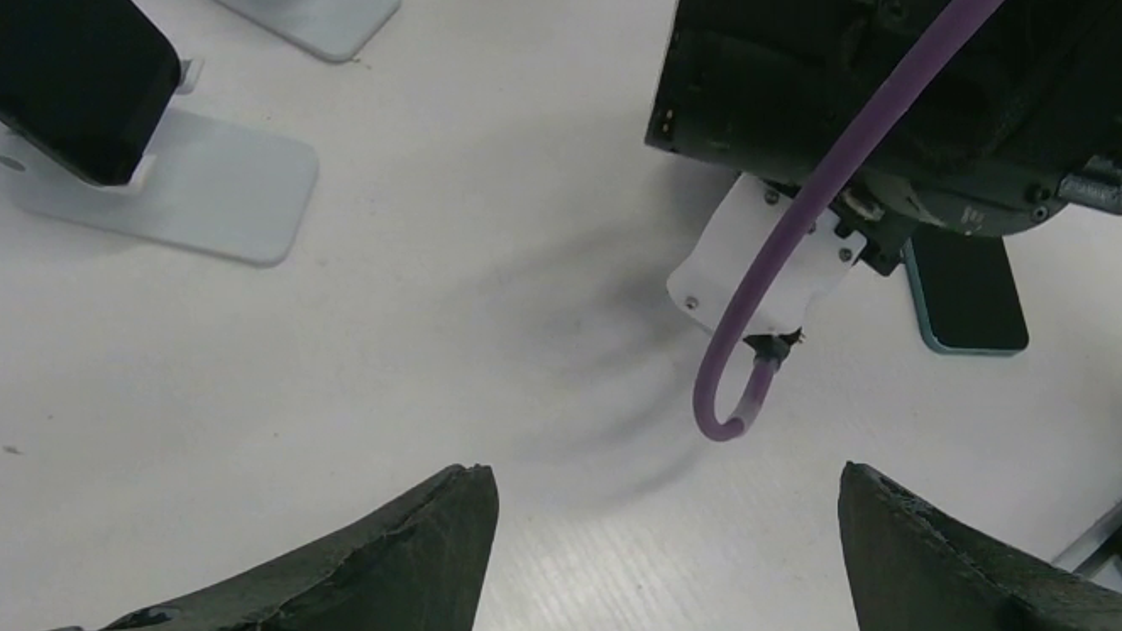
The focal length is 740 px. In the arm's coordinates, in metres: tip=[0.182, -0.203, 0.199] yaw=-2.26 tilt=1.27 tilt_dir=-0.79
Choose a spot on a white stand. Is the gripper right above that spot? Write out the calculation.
White stand: pixel (330, 14)
Spot straight below the gripper: (535, 580)
Error right in the image ≈ -0.126 m
Error up in the image ≈ 0.281 m
Image right, in the arm's axes = (cos(yaw), sin(yaw)) = (cos(-2.26), sin(-2.26)) = (-0.636, -0.772)
Image up, in the arm's axes = (-sin(yaw), cos(yaw)) = (0.772, -0.636)
Move = error right × image right + error up × image up = -0.126 × (-0.636, -0.772) + 0.281 × (0.772, -0.636) = (0.297, -0.081) m
Target = tip + move = (0.182, -0.203) + (0.297, -0.081) = (0.479, -0.284) m
Distance to move = √(0.297² + (-0.081)²) = 0.308 m
Lined up (within 0.02 m)? 0.308 ≥ 0.02, so no
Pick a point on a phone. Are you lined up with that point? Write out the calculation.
Phone: pixel (958, 264)
Spot straight below the gripper: (535, 580)
Error right in the image ≈ 0.242 m
Error up in the image ≈ 0.194 m
Image right, in the arm's axes = (cos(yaw), sin(yaw)) = (cos(-2.26), sin(-2.26)) = (-0.636, -0.772)
Image up, in the arm's axes = (-sin(yaw), cos(yaw)) = (0.772, -0.636)
Move = error right × image right + error up × image up = 0.242 × (-0.636, -0.772) + 0.194 × (0.772, -0.636) = (-0.004, -0.310) m
Target = tip + move = (0.182, -0.203) + (-0.004, -0.310) = (0.178, -0.513) m
Distance to move = √((-0.004)² + (-0.310)²) = 0.310 m
Lined up (within 0.02 m)? 0.310 ≥ 0.02, so no
